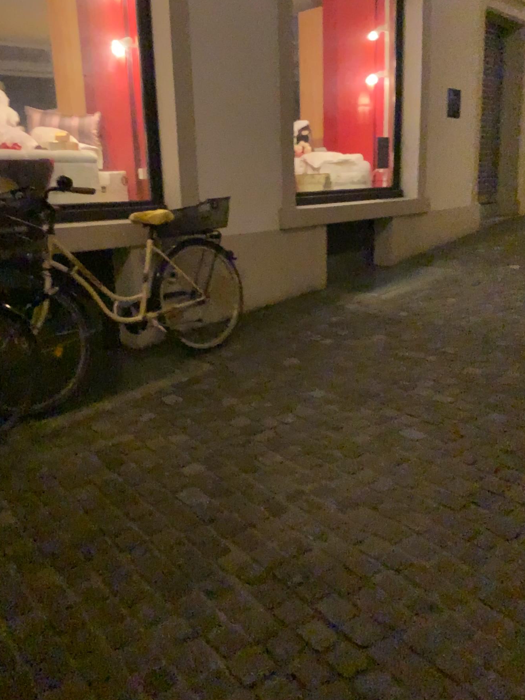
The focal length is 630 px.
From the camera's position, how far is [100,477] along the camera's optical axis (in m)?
2.60

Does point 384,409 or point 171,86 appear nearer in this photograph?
point 384,409

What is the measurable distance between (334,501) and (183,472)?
646 millimetres

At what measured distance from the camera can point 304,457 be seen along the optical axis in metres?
2.69

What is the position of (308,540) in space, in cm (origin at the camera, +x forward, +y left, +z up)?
(217, -15, -65)

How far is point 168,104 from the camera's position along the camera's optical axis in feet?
13.2

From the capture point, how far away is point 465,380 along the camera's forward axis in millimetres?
3359

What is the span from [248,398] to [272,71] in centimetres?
262

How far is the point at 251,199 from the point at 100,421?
2.25m

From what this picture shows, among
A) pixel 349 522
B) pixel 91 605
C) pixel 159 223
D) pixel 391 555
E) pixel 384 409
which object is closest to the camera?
pixel 91 605

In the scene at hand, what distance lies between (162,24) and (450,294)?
9.25ft

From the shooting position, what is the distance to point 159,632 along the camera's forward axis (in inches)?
71.2

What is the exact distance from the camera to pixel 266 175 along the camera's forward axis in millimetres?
4731

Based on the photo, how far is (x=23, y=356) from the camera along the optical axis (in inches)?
141

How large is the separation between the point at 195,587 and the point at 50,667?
47 centimetres

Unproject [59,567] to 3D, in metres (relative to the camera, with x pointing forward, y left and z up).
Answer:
(2.09, 0.67, -0.71)

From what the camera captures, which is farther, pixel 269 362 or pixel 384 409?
pixel 269 362

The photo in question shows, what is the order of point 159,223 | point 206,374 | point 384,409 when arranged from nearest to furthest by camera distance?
point 384,409 → point 206,374 → point 159,223

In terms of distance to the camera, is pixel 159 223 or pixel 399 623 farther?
pixel 159 223

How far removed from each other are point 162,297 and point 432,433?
6.42 ft

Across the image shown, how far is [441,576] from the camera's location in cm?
197

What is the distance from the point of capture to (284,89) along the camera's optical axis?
469 centimetres

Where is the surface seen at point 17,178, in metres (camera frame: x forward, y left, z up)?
(3.33, 1.30, 0.91)
